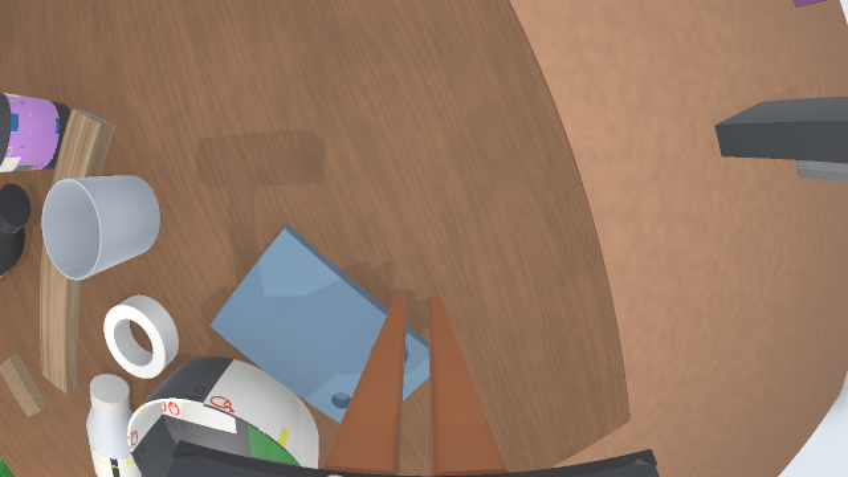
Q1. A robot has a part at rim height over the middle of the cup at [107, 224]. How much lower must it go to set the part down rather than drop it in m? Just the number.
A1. 0.052

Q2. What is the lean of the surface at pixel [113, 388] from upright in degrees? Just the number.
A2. 0

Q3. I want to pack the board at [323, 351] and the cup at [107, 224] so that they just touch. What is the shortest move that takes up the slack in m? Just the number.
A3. 0.059

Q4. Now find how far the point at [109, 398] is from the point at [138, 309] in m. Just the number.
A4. 0.073

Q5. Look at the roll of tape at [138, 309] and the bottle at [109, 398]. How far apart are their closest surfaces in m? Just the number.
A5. 0.022

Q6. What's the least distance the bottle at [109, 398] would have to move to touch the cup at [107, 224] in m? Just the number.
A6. 0.091

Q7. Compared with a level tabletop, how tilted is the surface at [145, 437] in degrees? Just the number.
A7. 88

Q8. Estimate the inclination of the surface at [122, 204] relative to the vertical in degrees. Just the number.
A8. 0

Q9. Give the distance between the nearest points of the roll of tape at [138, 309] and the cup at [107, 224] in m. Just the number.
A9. 0.026

